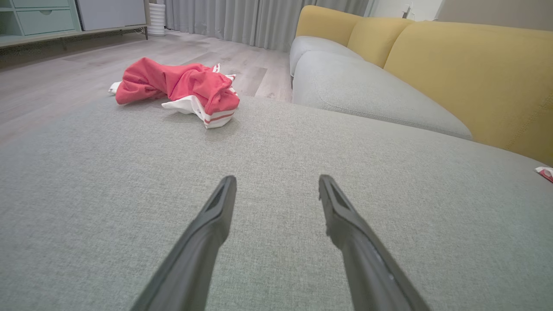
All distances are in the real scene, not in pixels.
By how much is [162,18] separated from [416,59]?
2967mm

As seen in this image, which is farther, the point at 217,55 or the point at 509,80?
the point at 217,55

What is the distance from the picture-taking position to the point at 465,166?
32.6 cm

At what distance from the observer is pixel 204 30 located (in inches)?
129.29

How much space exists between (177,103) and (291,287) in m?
0.28

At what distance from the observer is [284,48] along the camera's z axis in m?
3.36

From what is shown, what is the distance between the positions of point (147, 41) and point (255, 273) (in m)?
3.02

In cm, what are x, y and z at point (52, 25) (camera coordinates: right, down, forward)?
(-156.4, -97.6, 135.6)

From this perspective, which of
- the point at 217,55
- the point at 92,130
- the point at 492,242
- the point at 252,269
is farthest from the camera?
the point at 217,55

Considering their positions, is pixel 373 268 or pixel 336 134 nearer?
pixel 373 268

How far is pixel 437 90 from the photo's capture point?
92.1cm

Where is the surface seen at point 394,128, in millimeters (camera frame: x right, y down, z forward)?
(232, -71, 412)

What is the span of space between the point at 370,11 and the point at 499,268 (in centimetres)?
354.8

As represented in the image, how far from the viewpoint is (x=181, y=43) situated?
8.364ft

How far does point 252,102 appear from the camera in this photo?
412mm

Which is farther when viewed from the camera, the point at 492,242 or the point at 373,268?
the point at 492,242

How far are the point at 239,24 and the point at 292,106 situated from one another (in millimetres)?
3509

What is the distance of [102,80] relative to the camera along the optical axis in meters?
1.28

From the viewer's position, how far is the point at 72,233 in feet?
0.51

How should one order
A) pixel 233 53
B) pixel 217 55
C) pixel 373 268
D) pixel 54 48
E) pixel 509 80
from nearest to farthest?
pixel 373 268
pixel 509 80
pixel 54 48
pixel 217 55
pixel 233 53

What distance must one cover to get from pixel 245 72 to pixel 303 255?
6.793 ft

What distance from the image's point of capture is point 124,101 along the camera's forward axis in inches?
12.27

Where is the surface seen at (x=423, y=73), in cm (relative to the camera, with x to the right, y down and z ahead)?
(74.7, -46.4, 104.7)
